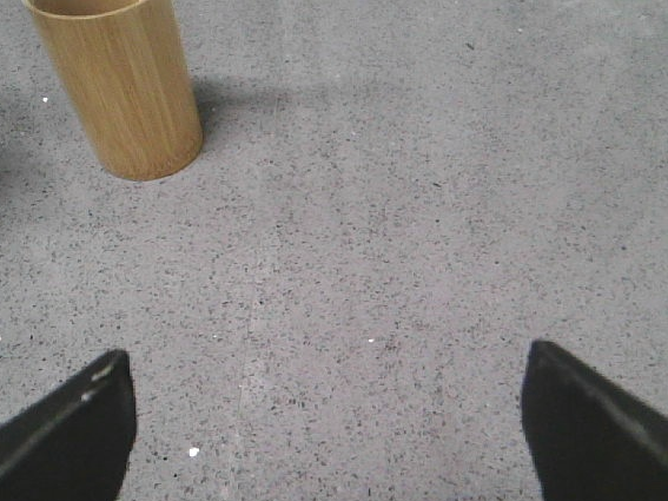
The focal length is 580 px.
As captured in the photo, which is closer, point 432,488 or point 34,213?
point 432,488

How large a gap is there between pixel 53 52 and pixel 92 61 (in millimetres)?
26

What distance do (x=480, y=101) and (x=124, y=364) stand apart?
1.373 ft

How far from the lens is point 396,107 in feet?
1.527

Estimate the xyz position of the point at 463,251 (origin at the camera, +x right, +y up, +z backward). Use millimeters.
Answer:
(84, -1, -377)

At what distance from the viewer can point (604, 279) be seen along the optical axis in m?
0.362

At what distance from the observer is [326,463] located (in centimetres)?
29.6

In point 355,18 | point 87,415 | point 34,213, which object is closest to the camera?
point 87,415

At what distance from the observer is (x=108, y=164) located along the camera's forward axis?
409 millimetres

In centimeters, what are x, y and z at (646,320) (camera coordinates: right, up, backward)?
(18.1, -4.0, -34.4)

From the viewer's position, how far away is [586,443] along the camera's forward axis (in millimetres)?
93

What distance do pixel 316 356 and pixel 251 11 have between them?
0.374 meters

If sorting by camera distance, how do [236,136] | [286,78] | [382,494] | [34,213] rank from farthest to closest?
[286,78] → [236,136] → [34,213] → [382,494]

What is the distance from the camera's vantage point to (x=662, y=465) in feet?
0.242

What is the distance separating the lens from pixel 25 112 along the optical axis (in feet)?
1.524

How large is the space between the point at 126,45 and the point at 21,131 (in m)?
0.176

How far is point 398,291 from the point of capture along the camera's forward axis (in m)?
0.358

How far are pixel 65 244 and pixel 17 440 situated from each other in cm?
33.1

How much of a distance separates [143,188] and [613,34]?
430 millimetres

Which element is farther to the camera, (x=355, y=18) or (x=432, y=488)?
(x=355, y=18)

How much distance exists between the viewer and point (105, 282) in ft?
1.195

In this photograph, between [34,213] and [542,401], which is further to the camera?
[34,213]

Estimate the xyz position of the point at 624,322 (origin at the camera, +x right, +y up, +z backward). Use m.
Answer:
(0.169, -0.042, -0.344)
